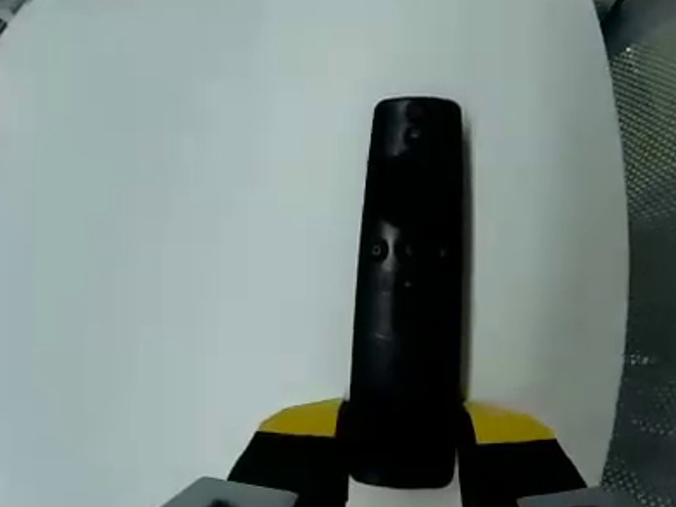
- lens-to-surface at [373, 99] distance: 0.16 m
- the remote control near [411, 278] z-depth: 0.12 m
- camera proximity the surface at [275, 194] vs the surface at [157, 145]: The surface at [275, 194]
- which farther the surface at [173, 76] vs the surface at [406, 71]: The surface at [173, 76]
- the surface at [511, 90] depth from viewpoint: 0.15 m
- depth at the surface at [502, 9]: 0.16 m
- real distance the surface at [275, 194] to the remote control near [411, 278]: 0.08 m
